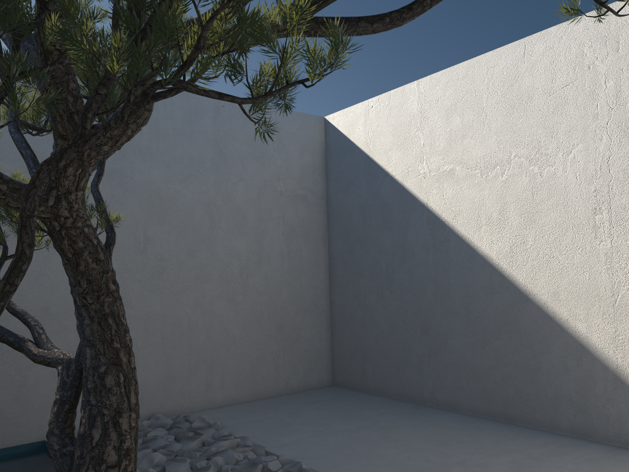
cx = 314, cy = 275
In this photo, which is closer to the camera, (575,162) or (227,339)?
(575,162)

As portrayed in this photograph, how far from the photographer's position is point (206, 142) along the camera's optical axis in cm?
475

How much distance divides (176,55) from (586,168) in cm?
266

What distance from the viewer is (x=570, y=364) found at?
3.63 m

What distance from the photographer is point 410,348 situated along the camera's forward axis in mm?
4738

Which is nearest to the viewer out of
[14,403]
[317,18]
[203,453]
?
[317,18]

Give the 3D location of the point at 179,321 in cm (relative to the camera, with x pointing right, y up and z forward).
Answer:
(-113, -39, 457)

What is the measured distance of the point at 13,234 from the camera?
150 inches

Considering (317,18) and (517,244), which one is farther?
(517,244)

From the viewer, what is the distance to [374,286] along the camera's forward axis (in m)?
5.07

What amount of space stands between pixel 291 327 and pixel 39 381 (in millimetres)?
2241

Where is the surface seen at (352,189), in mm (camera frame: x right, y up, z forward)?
(372, 832, 5270)

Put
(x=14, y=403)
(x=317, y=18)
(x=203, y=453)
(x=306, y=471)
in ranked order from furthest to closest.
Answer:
1. (x=14, y=403)
2. (x=203, y=453)
3. (x=306, y=471)
4. (x=317, y=18)

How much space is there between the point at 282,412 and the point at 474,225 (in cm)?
215

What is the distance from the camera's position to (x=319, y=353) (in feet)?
18.0

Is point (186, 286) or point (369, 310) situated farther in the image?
point (369, 310)

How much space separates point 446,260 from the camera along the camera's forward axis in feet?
14.5

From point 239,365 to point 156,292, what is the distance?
40.6 inches

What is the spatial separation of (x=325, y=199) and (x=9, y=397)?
3.30 meters

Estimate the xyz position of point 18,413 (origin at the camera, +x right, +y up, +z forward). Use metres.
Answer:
(-2.08, -0.97, 3.82)

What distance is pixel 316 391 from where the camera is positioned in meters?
5.28

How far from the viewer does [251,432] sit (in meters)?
3.95

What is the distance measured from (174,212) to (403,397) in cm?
255
